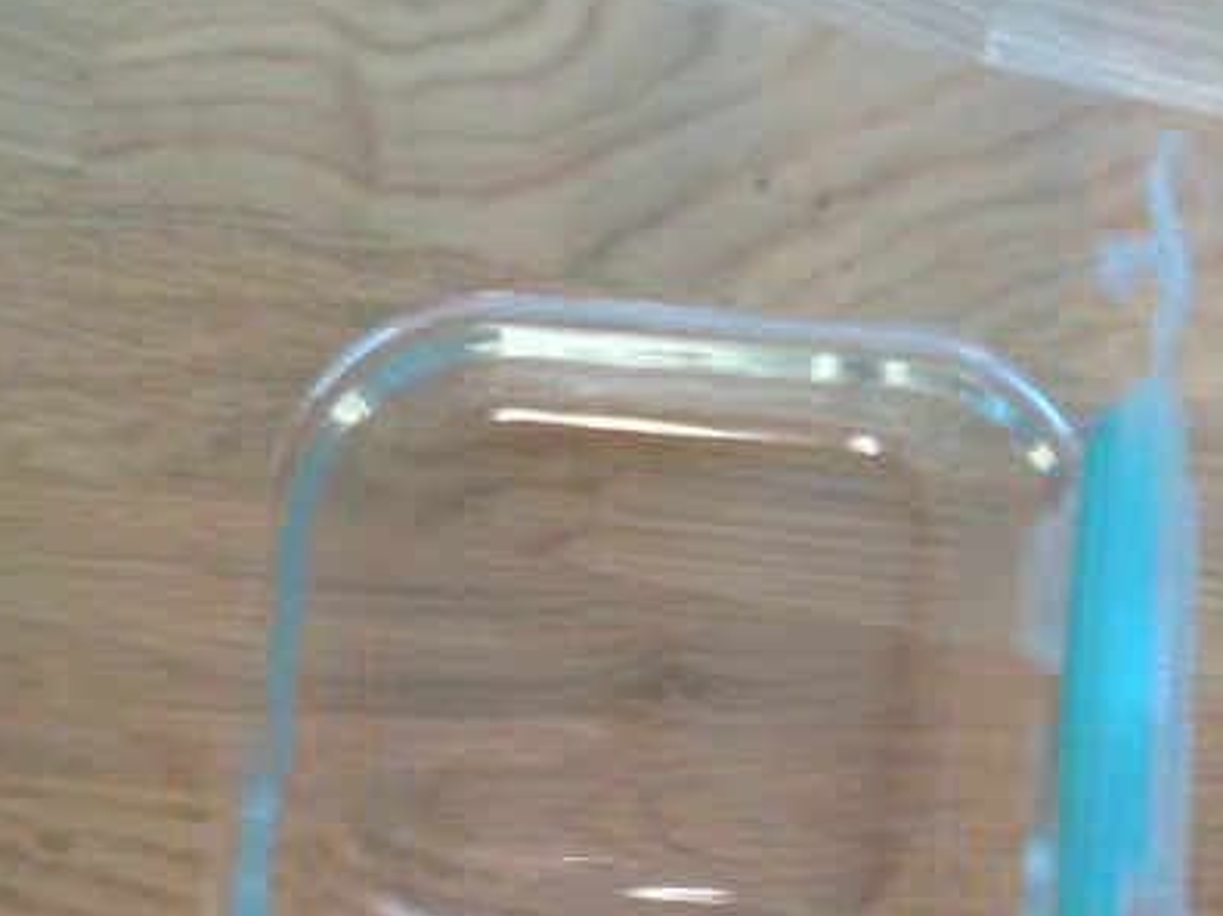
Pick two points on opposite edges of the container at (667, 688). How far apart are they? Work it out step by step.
Actual size ≈ 13.9 cm
Edge pixels: (269, 653), (1057, 697)
Apparent size = √((1057 - 269)² + (697 - 653)²) = 789 px
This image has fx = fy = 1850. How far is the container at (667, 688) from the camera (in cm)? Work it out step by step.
Distance = focal length · actual size / apparent size = 1850 · 13.9 / 789 = 32.6 cm
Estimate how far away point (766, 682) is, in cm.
32.9
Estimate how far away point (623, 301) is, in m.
0.327
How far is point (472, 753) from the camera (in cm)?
32.6
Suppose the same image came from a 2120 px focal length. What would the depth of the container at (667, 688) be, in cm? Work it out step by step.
Distance = focal length · actual size / apparent size = 2120 · 13.9 / 789 = 37.3 cm
